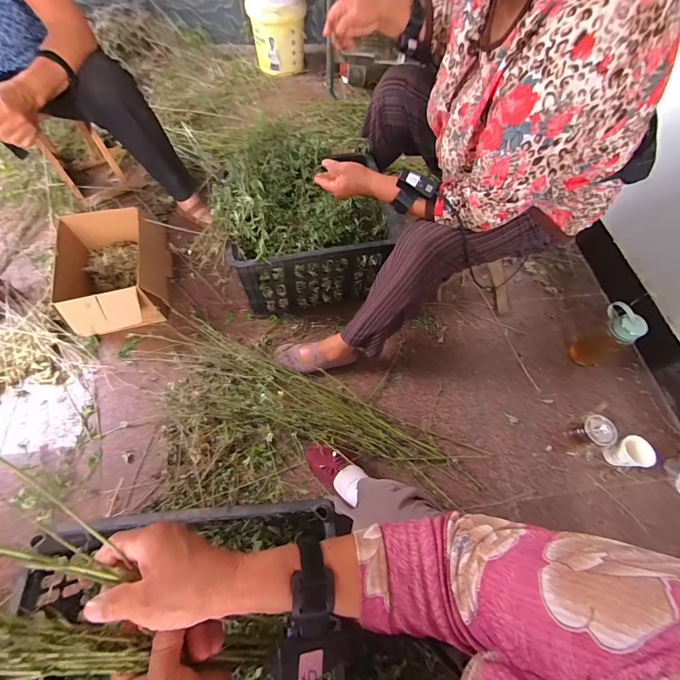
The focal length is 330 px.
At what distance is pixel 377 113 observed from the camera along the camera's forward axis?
92.5 cm

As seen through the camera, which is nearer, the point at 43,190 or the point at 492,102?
the point at 492,102

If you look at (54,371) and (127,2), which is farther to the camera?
(127,2)

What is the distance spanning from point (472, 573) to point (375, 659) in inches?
23.81

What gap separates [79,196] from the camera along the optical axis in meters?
1.184

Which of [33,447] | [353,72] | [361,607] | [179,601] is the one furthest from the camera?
[353,72]

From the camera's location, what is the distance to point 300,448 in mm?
825

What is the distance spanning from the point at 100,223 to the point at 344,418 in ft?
3.156

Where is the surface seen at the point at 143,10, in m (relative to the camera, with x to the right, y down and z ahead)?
(-1.021, -1.711, 1.705)

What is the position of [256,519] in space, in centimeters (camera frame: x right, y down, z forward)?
(-17.2, 37.2, 68.0)

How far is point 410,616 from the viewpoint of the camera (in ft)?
0.937

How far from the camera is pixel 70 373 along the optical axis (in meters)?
0.926

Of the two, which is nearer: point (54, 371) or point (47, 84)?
point (47, 84)

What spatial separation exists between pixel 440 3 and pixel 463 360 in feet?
2.907

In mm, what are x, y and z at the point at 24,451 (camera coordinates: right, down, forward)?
(-770, 271, 801)

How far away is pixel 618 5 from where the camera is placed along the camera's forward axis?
0.397 m

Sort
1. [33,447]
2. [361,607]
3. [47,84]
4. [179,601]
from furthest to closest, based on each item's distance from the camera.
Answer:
[33,447]
[47,84]
[361,607]
[179,601]

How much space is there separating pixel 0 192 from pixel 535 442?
1993 millimetres

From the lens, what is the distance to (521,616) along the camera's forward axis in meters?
0.219

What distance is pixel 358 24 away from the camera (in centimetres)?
73.5

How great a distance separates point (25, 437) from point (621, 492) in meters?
1.514

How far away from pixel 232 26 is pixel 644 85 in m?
2.207

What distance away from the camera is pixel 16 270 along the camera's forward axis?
1072mm
